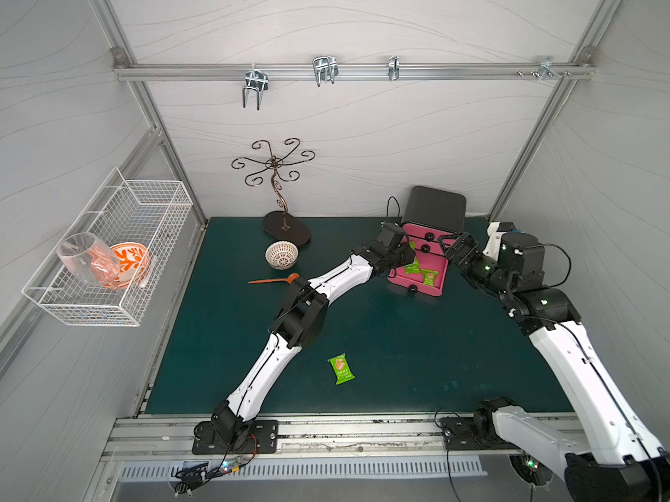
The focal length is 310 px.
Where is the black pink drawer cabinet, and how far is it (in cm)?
(432, 214), 104.3 cm
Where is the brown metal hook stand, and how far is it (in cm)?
(285, 226), 119.1 cm
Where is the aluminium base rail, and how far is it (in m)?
(401, 436), 0.767 m
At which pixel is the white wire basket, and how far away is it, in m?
(106, 269), 0.561 m
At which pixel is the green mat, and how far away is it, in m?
(371, 353), 0.894 m
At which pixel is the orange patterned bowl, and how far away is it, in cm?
(133, 259), 68.7 cm
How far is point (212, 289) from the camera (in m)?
1.023
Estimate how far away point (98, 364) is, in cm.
71.6
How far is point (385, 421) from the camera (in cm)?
78.8
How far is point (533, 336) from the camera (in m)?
0.495
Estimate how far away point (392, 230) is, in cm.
80.0
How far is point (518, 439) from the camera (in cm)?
58.4
